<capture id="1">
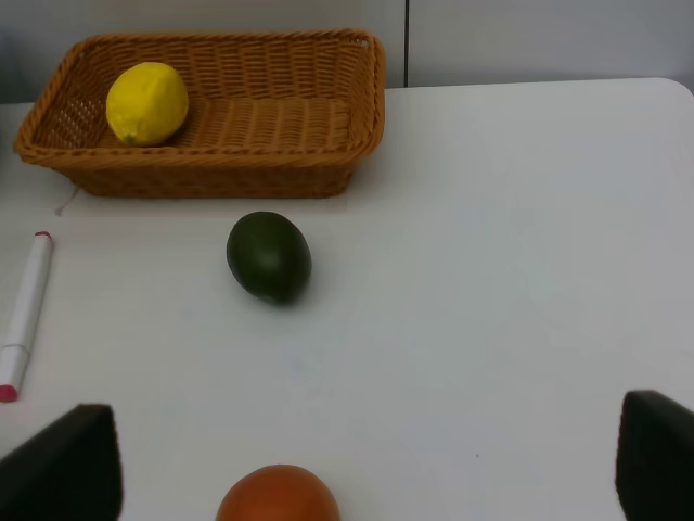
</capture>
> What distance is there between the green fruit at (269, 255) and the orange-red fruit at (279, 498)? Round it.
18cm.
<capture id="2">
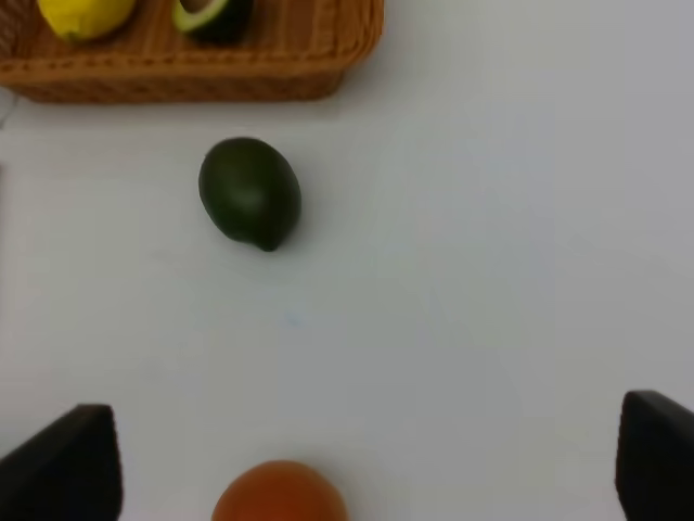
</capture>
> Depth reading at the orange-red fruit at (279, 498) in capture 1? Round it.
33cm.
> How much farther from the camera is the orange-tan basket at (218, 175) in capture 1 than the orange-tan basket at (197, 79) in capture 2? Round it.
10cm.
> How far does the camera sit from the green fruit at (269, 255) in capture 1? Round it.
46cm.
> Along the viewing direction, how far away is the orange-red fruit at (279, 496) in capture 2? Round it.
31cm.
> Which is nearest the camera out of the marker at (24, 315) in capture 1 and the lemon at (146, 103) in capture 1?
The marker.
